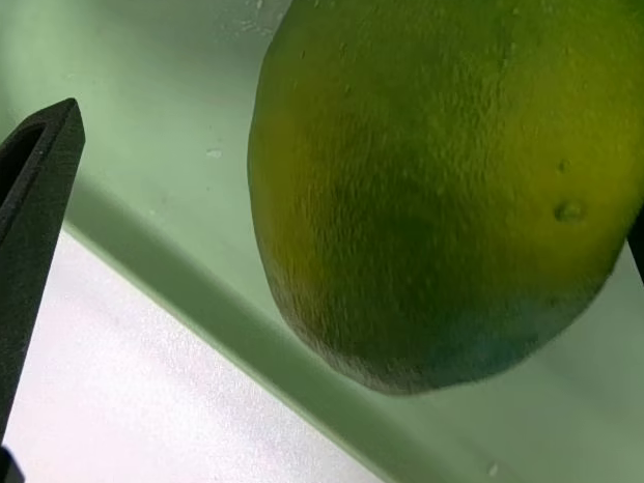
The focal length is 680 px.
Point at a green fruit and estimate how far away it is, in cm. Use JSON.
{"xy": [464, 94], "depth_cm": 7.1}
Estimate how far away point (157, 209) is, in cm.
16.4
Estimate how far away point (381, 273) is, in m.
0.075
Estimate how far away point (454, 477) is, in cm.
17.3
